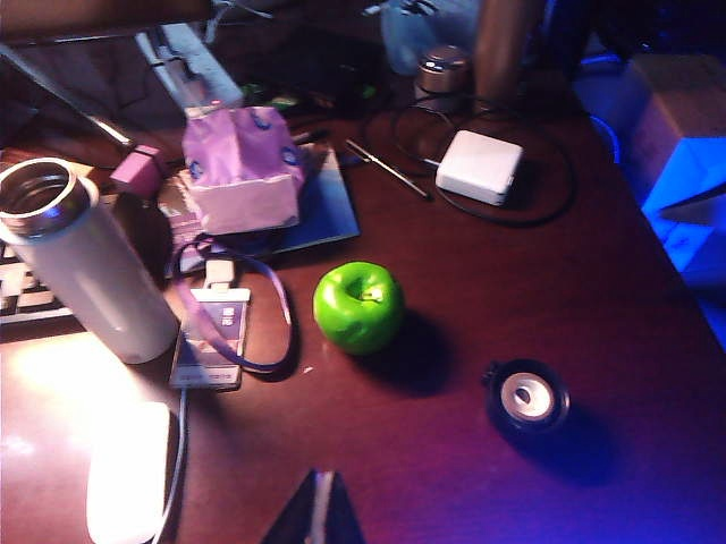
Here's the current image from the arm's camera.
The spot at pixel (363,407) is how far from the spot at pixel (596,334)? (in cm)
22.9 cm
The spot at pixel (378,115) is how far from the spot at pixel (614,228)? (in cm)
32.7 cm
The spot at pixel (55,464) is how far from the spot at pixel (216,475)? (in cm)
13.7 cm
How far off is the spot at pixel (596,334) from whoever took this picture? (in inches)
19.2 in
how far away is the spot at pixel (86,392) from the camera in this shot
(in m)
0.465 m
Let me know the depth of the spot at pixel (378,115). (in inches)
27.0 in
